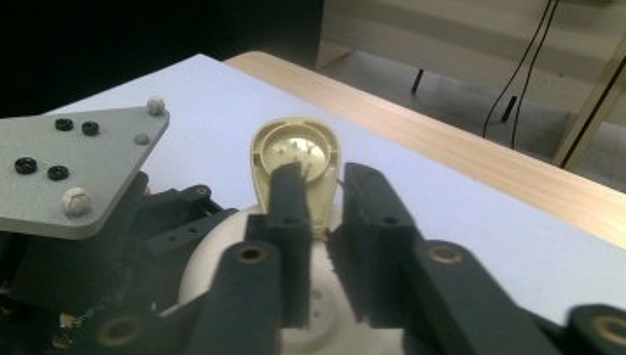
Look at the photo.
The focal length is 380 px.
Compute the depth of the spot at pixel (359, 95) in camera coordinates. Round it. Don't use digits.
Nineteen inches.

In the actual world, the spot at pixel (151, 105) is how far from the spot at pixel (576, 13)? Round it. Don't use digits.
Fifty-three inches.

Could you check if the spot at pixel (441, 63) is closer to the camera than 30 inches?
No.

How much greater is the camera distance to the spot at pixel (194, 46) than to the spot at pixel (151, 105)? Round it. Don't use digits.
Thirty-one inches.

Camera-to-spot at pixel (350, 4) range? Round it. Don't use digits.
Fifty-nine inches.

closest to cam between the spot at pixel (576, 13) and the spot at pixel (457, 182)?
The spot at pixel (457, 182).

